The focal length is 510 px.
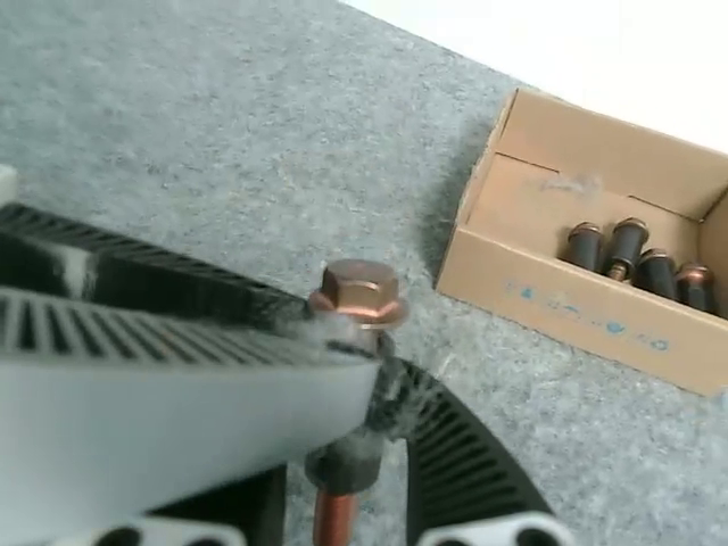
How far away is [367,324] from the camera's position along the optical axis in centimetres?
9.7

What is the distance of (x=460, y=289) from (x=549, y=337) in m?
0.055

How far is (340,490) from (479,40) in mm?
449

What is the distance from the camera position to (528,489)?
83mm

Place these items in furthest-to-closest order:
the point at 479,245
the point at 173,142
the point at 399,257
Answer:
1. the point at 173,142
2. the point at 399,257
3. the point at 479,245

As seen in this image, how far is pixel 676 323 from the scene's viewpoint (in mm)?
239

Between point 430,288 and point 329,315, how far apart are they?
19.4 centimetres

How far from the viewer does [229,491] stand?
0.081 metres

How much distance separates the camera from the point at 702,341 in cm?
24.1

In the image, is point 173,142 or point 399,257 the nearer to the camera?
point 399,257

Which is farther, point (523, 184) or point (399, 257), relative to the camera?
point (523, 184)

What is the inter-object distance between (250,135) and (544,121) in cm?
20.3

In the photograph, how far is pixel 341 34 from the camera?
1.599 feet

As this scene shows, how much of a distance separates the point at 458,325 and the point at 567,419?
6.9 cm

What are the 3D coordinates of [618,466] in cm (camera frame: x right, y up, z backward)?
(10.8, -8.7, -23.2)

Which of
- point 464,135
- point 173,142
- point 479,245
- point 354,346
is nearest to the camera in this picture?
point 354,346

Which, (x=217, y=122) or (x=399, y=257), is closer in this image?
(x=399, y=257)

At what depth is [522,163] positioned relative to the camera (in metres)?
0.377

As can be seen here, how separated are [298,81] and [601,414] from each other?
0.331 meters

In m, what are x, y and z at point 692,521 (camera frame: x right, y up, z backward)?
(0.135, -0.106, -0.219)

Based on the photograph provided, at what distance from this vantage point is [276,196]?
1.062 feet

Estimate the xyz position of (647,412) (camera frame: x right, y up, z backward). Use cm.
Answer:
(13.3, -6.8, -25.4)

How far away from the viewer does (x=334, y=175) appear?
1.134 ft
